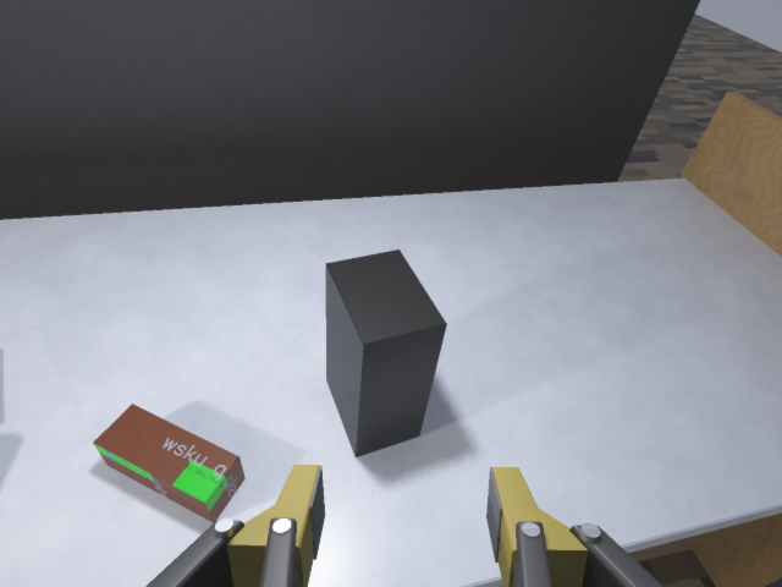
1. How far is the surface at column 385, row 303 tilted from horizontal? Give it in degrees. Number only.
0
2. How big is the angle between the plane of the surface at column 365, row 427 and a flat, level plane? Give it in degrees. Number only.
90
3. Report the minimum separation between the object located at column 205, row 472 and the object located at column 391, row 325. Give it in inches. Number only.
4.1
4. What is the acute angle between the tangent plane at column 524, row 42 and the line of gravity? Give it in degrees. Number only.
0
